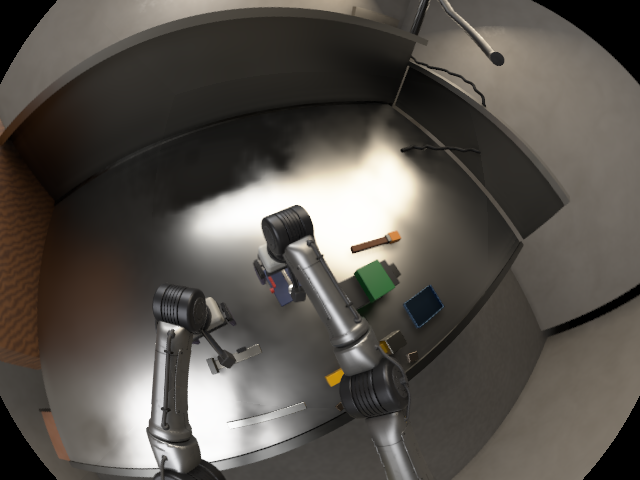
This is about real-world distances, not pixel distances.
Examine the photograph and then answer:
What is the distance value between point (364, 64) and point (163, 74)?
117.9 centimetres

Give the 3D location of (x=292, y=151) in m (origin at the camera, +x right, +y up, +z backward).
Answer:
(-0.124, 0.400, -0.908)

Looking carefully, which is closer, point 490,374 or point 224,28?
point 224,28

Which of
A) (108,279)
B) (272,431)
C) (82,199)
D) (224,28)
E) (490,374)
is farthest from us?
(490,374)

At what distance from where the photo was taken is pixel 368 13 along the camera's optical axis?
141.1cm

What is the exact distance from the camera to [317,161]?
893 millimetres

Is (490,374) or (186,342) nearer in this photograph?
(186,342)

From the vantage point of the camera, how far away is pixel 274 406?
16.83 inches

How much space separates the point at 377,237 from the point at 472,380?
5.514 feet

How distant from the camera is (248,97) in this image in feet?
3.14

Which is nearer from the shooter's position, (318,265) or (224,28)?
(318,265)

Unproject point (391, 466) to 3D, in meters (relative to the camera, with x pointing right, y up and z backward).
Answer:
(0.118, -0.374, -0.196)

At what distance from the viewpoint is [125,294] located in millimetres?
487

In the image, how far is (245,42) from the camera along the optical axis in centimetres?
67.3

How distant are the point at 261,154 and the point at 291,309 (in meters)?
0.67

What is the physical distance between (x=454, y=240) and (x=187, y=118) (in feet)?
4.71

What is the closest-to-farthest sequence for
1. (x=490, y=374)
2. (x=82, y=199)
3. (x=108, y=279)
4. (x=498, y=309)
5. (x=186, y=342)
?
1. (x=186, y=342)
2. (x=108, y=279)
3. (x=82, y=199)
4. (x=490, y=374)
5. (x=498, y=309)

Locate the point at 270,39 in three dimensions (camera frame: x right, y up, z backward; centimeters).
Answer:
(-24.6, 99.5, -71.2)

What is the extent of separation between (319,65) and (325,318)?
1.30 m

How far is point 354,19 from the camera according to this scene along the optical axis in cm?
67.4

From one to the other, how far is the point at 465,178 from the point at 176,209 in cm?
149.0

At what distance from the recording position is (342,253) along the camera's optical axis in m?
0.68

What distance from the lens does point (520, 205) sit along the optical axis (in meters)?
0.86
